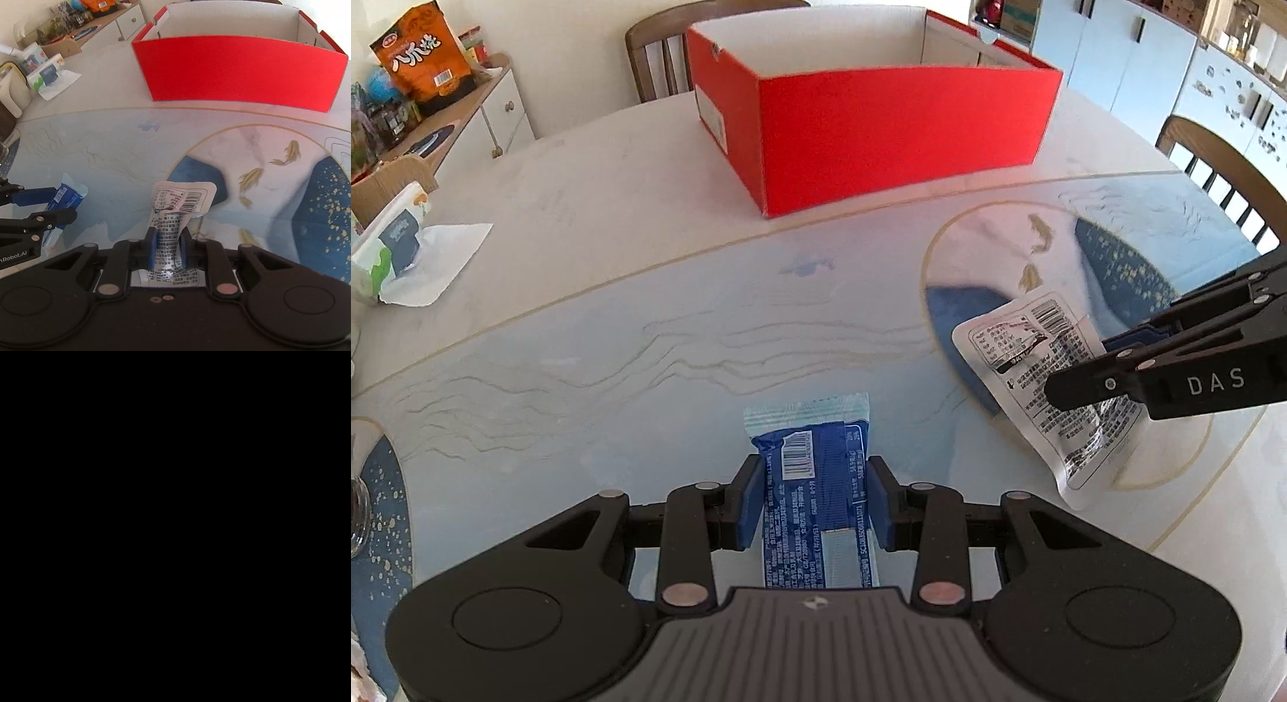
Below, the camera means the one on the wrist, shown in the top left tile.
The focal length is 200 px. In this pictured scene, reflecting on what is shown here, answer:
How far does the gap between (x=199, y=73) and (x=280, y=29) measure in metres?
0.236

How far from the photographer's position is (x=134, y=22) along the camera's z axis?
740 mm

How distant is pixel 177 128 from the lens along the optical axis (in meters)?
0.254

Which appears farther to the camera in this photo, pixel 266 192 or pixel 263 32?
pixel 263 32

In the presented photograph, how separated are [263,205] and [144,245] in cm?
13.6

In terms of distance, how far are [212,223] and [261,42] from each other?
0.641 ft

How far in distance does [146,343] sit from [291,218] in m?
0.184

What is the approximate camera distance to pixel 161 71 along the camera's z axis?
23.4cm

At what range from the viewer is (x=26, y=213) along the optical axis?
24.1cm

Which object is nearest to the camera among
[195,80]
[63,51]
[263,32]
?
[195,80]

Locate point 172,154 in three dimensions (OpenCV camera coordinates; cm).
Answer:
(-0.4, -2.5, 23.6)

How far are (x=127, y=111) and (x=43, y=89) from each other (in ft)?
0.990

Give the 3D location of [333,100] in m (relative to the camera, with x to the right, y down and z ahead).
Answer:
(0.215, -0.108, 0.205)

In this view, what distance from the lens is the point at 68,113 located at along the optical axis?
12.94 inches

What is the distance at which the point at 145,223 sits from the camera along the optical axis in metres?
0.201

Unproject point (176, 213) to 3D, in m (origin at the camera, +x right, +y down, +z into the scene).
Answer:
(0.001, 0.026, 0.136)

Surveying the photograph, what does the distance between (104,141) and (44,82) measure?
1.016 feet

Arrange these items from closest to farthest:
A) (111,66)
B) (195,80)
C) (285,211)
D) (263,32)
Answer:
1. (285,211)
2. (195,80)
3. (263,32)
4. (111,66)

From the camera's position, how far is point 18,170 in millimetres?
292

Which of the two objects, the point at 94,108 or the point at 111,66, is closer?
the point at 94,108

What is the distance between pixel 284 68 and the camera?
0.189 metres

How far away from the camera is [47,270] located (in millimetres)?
58
